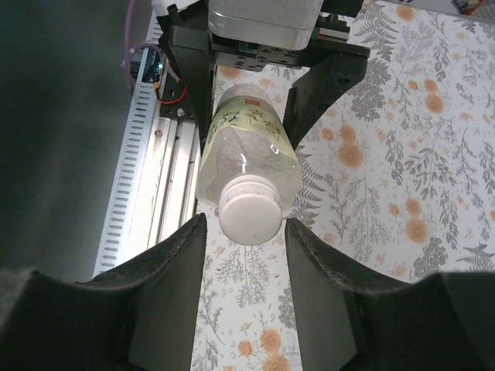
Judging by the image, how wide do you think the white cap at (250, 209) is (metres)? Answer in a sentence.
The span of the white cap at (250, 209) from edge to edge is 0.028 metres.
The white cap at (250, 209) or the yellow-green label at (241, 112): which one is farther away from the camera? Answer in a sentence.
When the white cap at (250, 209) and the yellow-green label at (241, 112) are compared by camera distance, the farther is the yellow-green label.
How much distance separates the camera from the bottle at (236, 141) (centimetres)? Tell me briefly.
The depth of the bottle at (236, 141) is 16.9 centimetres.
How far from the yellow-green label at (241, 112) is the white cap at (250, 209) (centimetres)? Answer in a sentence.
Measured point to point, the white cap at (250, 209) and the yellow-green label at (241, 112) are 8.9 centimetres apart.
